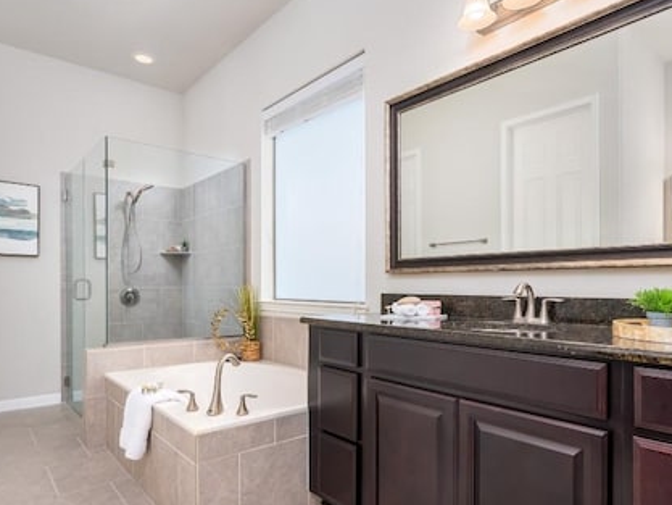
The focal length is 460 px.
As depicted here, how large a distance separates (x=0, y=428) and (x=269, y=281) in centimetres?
214

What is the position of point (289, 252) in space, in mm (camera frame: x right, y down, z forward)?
(-332, 7, 3338)

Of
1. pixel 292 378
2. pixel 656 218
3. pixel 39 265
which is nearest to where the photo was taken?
pixel 656 218

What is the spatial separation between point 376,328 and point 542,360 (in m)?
0.64

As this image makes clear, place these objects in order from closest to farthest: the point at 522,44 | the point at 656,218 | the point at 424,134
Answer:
the point at 656,218
the point at 522,44
the point at 424,134

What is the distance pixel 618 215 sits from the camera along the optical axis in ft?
5.05

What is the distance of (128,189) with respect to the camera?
3523 mm

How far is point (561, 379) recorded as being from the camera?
3.80 ft

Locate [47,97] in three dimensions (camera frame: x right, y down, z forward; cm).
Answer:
(-238, -127, 398)

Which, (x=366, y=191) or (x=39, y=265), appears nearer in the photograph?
(x=366, y=191)

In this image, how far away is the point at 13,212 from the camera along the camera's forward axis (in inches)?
148

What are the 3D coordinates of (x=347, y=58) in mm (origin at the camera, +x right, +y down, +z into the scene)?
(70, -1109, 2737)

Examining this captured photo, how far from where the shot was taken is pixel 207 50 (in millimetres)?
3864

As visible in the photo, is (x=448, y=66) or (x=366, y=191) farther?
(x=366, y=191)

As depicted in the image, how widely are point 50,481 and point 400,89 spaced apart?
2.72 m

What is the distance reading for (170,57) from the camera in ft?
13.0

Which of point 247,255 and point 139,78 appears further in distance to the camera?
point 139,78

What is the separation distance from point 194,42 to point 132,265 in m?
1.79

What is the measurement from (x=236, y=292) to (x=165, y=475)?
1688mm

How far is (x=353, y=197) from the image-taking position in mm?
2813

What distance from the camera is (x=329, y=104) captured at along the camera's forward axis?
2921mm

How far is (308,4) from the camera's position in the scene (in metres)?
3.05

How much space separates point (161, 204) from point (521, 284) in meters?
2.91
